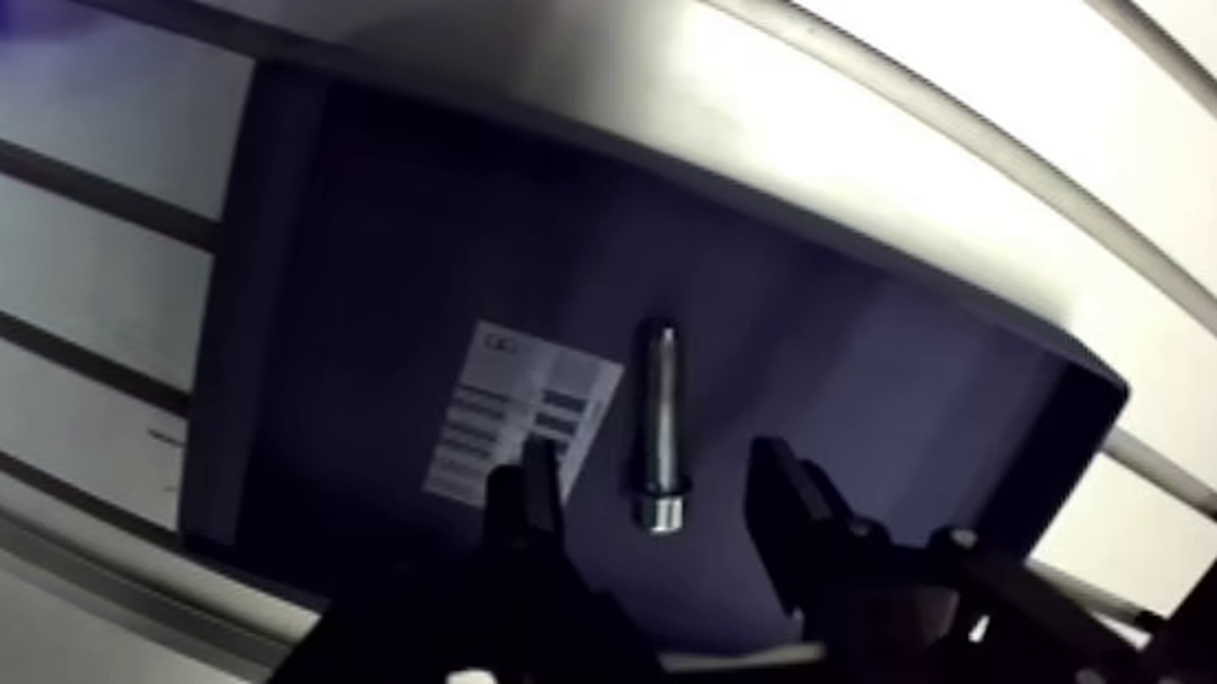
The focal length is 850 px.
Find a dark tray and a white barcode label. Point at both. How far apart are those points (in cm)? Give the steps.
Dark tray: at (351, 229), depth ~ 18.7 cm
White barcode label: at (516, 412), depth ~ 20.5 cm
Gap in the image plane ~ 5.6 cm
Depth gap = 20.5 - 18.7 = 1.8 cm
Straight-line distance = sqrt(gap in the image plane**2 + depth gap**2) = sqrt(5.6**2 + 1.8**2) = 5.9 cm
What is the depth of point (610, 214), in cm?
18.2
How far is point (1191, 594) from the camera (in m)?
0.240
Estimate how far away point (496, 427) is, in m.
0.207
